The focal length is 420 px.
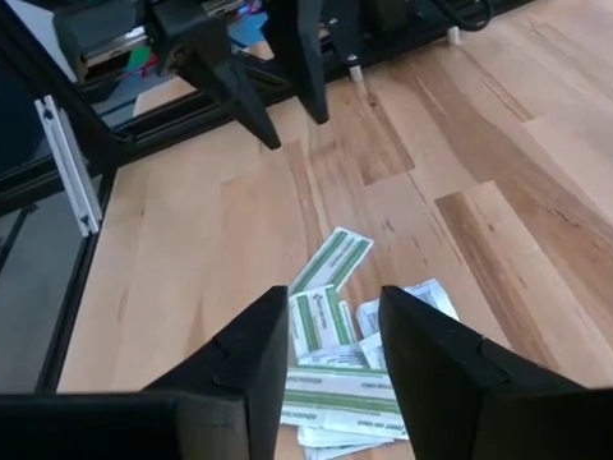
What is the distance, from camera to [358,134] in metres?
0.388

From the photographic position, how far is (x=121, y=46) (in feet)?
0.593

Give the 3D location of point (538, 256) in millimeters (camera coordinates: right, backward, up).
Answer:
(142, -253, -16)

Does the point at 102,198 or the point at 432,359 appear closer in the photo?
the point at 432,359

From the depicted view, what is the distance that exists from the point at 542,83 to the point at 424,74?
10.8 centimetres

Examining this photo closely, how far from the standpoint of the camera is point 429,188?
12.47 inches

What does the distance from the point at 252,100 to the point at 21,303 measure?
199.9cm

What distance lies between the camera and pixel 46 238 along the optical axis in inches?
17.98

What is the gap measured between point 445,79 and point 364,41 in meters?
0.106

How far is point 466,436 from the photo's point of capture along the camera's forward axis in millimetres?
63

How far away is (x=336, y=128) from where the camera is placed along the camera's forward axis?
0.405 metres

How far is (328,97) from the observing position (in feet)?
1.459

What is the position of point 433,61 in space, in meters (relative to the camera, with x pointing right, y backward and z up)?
(0.130, -0.424, 0.172)

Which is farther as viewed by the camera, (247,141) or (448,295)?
(247,141)

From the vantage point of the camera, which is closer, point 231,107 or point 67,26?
point 67,26

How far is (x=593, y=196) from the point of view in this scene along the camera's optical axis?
267 mm

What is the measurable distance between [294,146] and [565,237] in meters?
0.247
